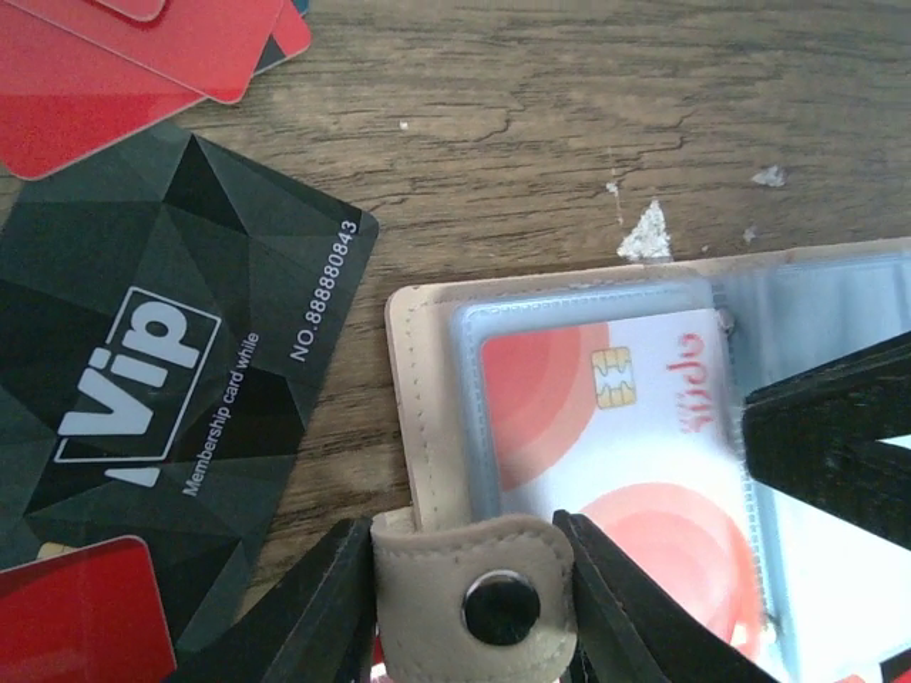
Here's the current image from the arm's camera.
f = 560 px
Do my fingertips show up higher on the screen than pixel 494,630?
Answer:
Yes
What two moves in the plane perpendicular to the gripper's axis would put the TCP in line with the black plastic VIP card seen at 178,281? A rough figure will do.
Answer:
5cm left and 4cm up
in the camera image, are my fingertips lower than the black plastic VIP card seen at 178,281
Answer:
Yes
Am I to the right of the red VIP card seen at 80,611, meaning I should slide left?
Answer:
Yes
